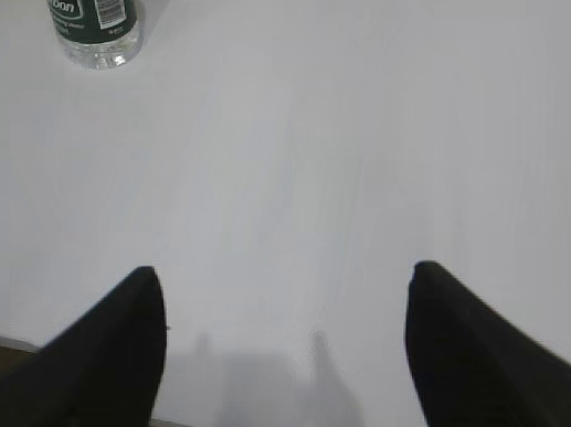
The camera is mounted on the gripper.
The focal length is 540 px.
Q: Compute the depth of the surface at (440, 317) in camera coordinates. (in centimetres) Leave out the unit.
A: 9.9
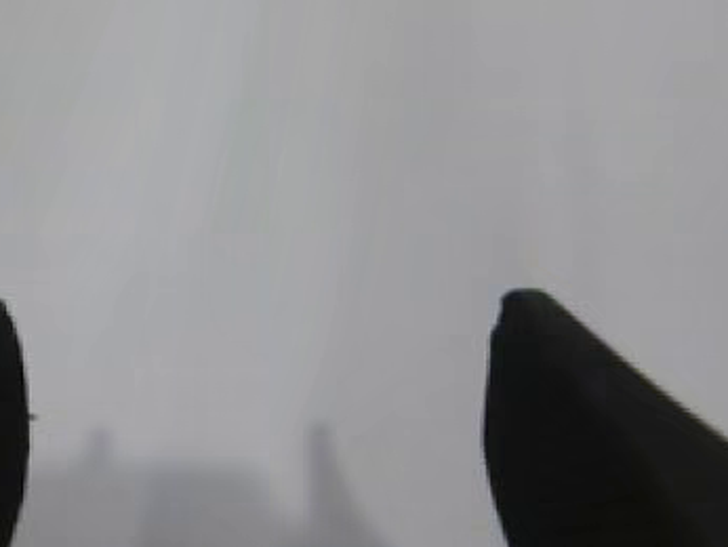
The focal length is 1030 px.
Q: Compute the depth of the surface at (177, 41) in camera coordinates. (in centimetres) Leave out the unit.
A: 35.8
